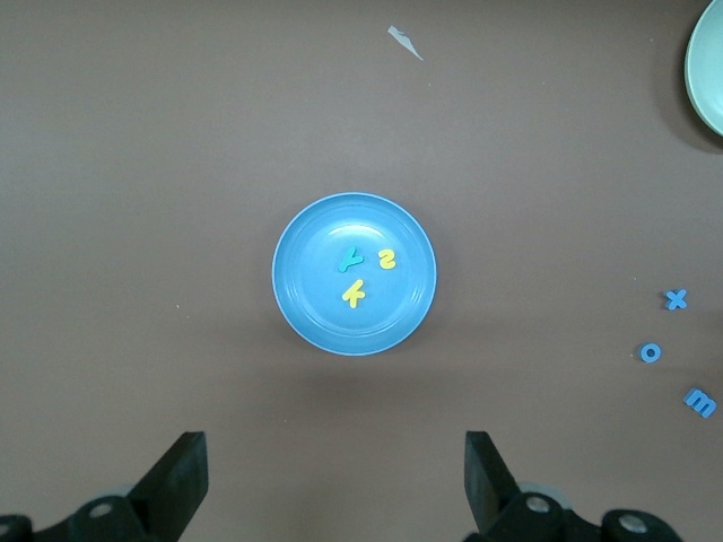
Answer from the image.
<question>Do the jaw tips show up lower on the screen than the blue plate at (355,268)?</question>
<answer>yes</answer>
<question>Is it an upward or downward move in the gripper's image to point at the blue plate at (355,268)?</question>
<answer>up</answer>
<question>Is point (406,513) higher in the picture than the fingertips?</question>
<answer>no</answer>
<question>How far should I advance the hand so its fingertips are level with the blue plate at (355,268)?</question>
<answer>38.1 cm</answer>
